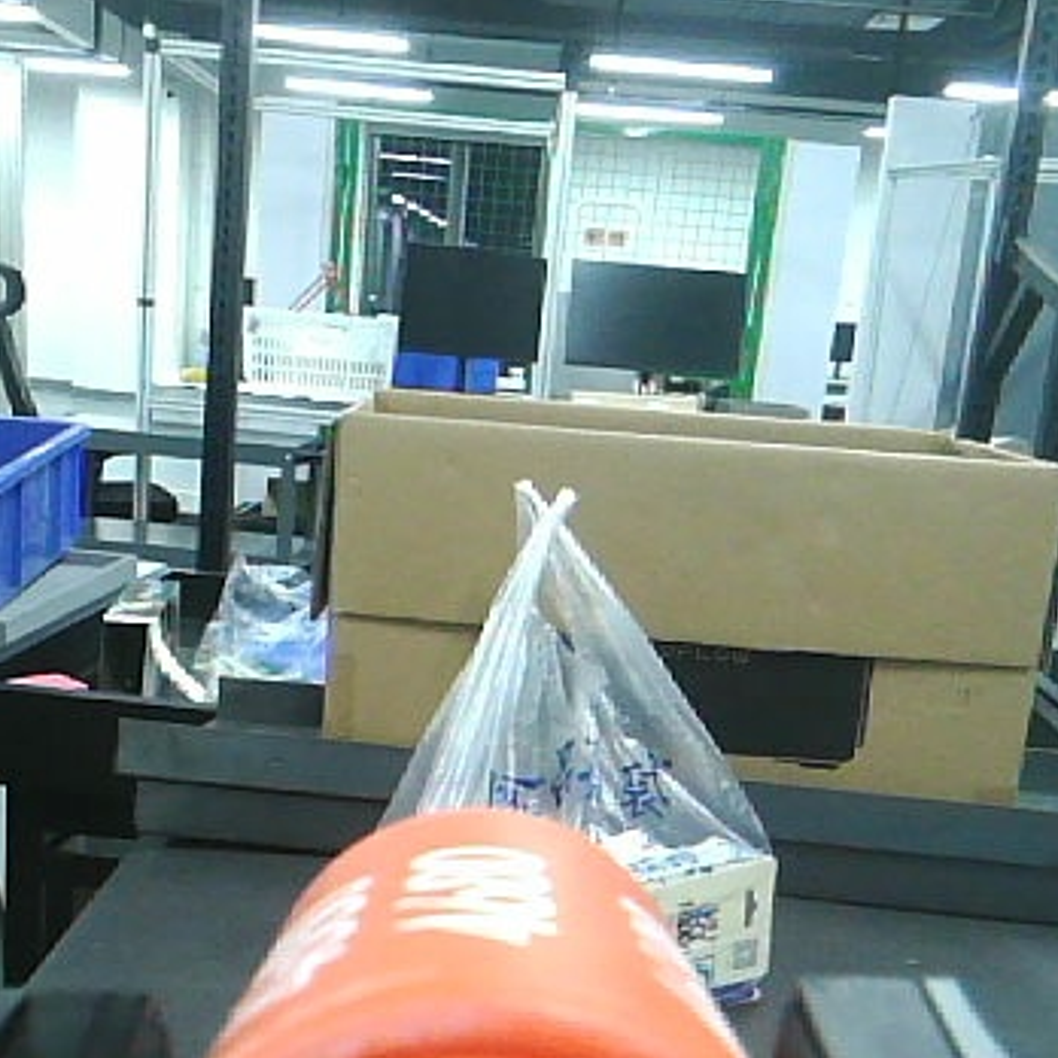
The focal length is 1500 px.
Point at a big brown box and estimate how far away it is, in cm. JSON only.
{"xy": [843, 585], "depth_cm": 93.8}
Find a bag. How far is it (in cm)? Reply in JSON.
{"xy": [567, 722], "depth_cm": 76.2}
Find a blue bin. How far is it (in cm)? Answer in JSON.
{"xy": [13, 521], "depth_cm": 152.1}
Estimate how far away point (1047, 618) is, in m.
0.953
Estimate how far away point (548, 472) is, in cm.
91.7
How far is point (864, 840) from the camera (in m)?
0.946
